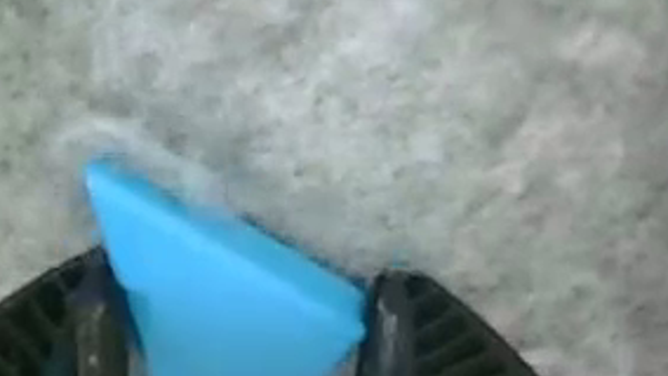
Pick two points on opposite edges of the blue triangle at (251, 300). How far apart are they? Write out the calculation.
True span ≈ 2.3 cm
Edge pixels: (138, 339), (334, 273)
Span in pixels = √((334 - 138)² + (339 - 273)²) = 207 px
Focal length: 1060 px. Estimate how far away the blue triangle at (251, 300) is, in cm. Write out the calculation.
Distance = focal length × true span / span in pixels = 1060 × 2.3 / 207 = 11.8 cm
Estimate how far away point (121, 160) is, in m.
0.112
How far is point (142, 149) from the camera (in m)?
0.112
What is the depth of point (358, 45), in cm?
10.5
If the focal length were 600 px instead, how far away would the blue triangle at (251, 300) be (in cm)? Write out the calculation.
Distance = focal length × true span / span in pixels = 600 × 2.3 / 207 = 6.7 cm
